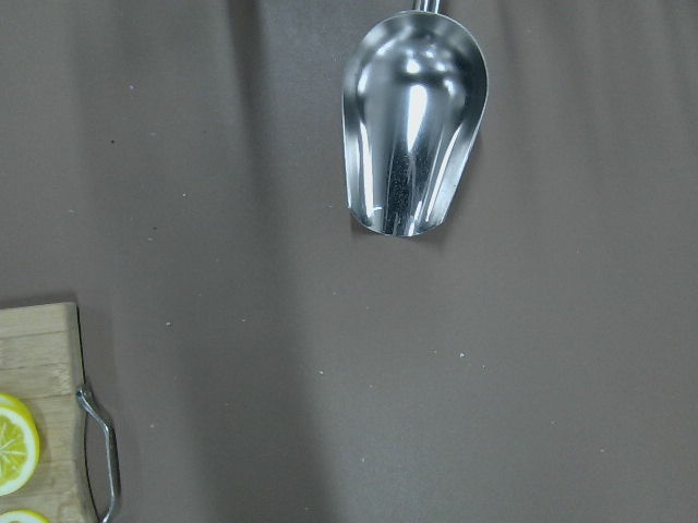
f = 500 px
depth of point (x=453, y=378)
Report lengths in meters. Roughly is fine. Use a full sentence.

From where the picture was taken, point (x=453, y=378) is about 0.37 m away.

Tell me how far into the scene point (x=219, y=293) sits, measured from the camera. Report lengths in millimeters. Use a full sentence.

Point (x=219, y=293) is at a depth of 374 mm.

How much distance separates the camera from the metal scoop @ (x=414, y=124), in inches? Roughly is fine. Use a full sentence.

The distance from the camera to the metal scoop @ (x=414, y=124) is 14 in.

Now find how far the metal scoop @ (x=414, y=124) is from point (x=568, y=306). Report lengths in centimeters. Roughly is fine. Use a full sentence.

The segment joining point (x=568, y=306) and the metal scoop @ (x=414, y=124) has a length of 17 cm.

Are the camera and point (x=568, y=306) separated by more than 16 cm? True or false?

True.

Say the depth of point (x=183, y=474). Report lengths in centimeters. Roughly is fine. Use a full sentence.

Measured from the camera, point (x=183, y=474) is 37 cm away.

